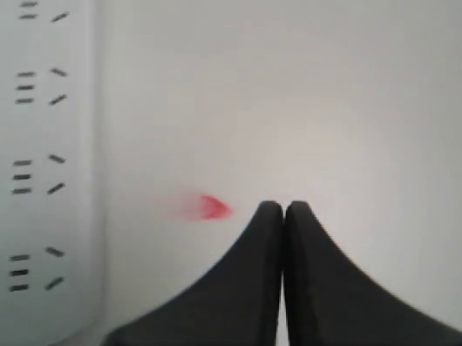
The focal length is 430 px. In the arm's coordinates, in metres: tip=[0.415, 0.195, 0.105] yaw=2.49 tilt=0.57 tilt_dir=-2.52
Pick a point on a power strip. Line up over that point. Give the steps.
Power strip: pixel (44, 144)
Spot straight below the gripper: (234, 233)
Error right in the picture ≈ -0.095 m
Error up in the picture ≈ 0.042 m
Picture right, in the arm's axes = (cos(yaw), sin(yaw)) = (cos(2.49), sin(2.49)) = (-0.795, 0.606)
Picture up, in the arm's axes = (-sin(yaw), cos(yaw)) = (-0.606, -0.795)
Move = error right * picture right + error up * picture up = -0.095 * (-0.795, 0.606) + 0.042 * (-0.606, -0.795) = (0.050, -0.091) m
New position = tip + move = (0.415, 0.195) + (0.050, -0.091) = (0.465, 0.104) m
Distance to move = sqrt(0.050^2 + (-0.091)^2) = 0.104 m
Lined up already (within 0.02 m)? 0.104 >= 0.02, so no
